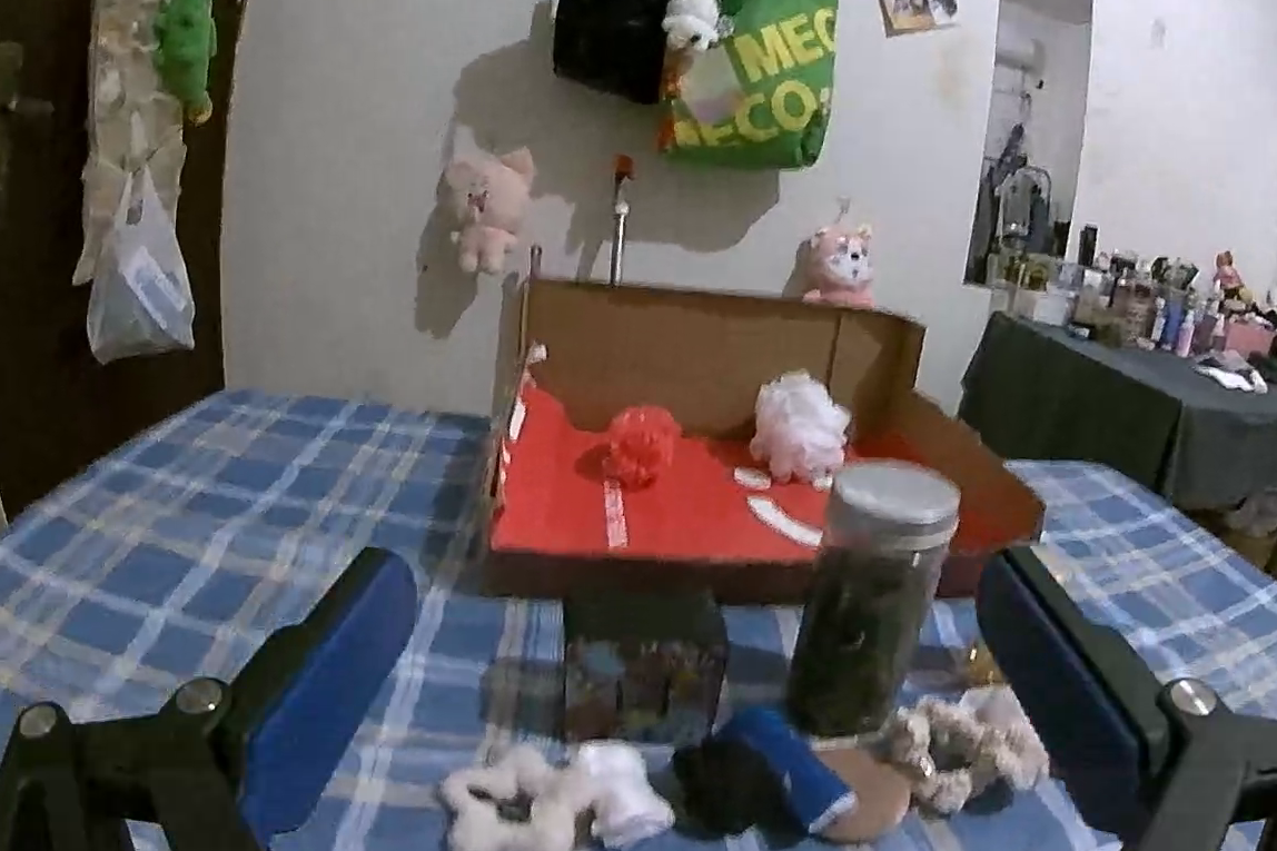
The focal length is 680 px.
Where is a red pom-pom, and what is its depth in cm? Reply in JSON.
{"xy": [639, 441], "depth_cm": 51.4}
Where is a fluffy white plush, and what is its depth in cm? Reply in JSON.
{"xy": [800, 426], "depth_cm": 55.6}
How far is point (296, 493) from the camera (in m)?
0.426
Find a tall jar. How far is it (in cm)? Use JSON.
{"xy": [892, 516], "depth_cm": 25.7}
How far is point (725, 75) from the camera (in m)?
1.171
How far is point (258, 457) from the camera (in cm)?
46.2
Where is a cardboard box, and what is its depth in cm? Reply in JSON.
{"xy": [595, 350], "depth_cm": 59.7}
